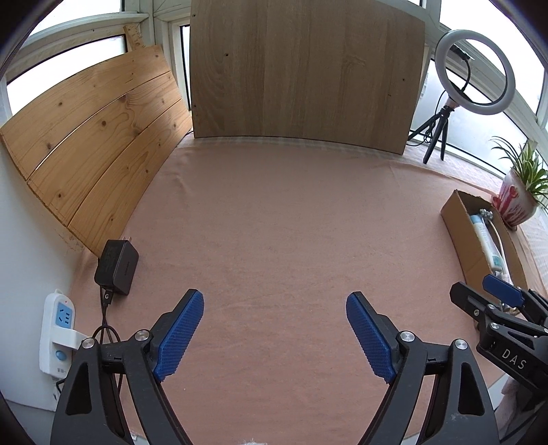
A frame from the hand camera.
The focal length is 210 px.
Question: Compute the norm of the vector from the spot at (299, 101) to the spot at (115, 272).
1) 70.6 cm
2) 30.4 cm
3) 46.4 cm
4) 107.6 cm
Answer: 3

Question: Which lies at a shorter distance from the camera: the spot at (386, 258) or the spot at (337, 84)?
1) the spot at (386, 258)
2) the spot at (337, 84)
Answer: 1

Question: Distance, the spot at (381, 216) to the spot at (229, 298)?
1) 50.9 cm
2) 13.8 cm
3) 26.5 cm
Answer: 3

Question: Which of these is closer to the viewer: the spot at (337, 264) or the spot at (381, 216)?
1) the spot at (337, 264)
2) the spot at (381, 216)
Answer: 1

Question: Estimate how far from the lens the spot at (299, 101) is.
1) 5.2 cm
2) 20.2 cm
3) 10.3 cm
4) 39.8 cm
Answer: 4

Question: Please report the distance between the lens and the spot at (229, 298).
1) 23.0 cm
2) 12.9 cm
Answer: 1

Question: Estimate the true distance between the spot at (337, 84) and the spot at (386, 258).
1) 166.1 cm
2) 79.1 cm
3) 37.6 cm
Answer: 3

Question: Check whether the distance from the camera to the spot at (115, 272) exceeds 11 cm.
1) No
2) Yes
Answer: 2

